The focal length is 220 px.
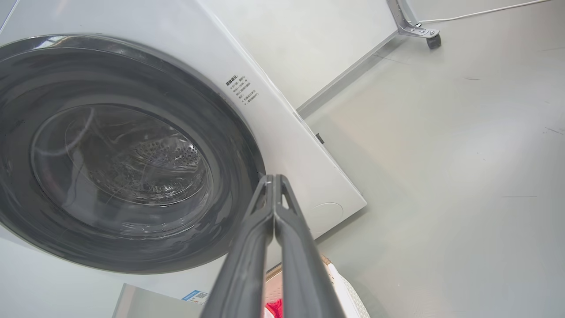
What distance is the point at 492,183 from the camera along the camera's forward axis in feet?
1.486

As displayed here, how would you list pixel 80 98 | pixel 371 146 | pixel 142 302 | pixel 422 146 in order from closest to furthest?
1. pixel 80 98
2. pixel 422 146
3. pixel 371 146
4. pixel 142 302

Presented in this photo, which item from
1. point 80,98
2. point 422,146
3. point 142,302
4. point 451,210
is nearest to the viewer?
point 80,98

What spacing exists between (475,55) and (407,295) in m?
0.780

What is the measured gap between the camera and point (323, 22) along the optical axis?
865mm

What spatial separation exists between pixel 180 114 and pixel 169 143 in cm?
10.1

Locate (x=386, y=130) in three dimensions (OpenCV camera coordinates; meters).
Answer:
(0.358, -0.159, 0.756)

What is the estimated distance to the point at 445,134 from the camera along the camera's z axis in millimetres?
598

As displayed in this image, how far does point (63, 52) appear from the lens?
0.266 m

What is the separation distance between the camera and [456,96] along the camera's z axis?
64.6cm

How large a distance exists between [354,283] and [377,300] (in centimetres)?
6.5

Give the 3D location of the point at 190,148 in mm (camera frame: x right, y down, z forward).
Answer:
(-178, -53, 423)

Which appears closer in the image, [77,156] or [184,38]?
[184,38]

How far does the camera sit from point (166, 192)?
1.605 ft

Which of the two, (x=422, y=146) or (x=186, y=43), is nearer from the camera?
(x=186, y=43)

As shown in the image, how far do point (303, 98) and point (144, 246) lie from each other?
0.854 m

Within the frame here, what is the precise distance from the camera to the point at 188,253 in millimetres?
508

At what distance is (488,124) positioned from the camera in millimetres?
532

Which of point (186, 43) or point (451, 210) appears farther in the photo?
point (451, 210)

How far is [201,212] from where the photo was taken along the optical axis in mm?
481

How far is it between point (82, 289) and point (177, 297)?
833mm

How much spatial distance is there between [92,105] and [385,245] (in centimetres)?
63.8

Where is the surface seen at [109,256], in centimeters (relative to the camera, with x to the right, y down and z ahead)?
(-38.6, 18.0, 48.0)
